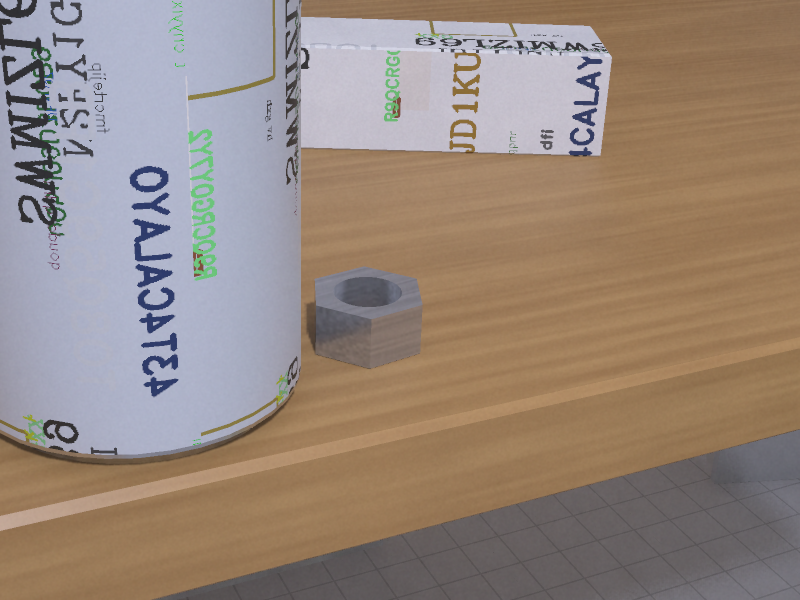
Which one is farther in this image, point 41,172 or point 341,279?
point 341,279

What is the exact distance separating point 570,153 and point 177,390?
0.229 m

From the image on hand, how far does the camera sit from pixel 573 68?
416mm

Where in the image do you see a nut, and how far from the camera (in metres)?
[367,326], 0.282 metres

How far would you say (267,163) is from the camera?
0.234 meters

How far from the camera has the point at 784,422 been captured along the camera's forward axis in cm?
32.0

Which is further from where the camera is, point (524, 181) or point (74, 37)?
point (524, 181)

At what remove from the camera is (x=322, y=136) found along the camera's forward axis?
0.425 metres

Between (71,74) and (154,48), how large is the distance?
15 millimetres

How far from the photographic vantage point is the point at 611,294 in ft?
1.081

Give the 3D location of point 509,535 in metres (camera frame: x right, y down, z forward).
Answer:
(0.143, 0.308, 1.568)

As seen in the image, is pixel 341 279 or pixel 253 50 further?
pixel 341 279

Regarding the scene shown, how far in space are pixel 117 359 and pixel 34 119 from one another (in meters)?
0.049

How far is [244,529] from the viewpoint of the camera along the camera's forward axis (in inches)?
10.07

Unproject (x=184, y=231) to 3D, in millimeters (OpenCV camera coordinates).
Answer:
(-40, -13, 225)

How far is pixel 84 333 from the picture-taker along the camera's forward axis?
0.754ft

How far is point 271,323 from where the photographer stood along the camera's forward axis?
0.820 ft

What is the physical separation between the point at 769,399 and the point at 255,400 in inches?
5.53
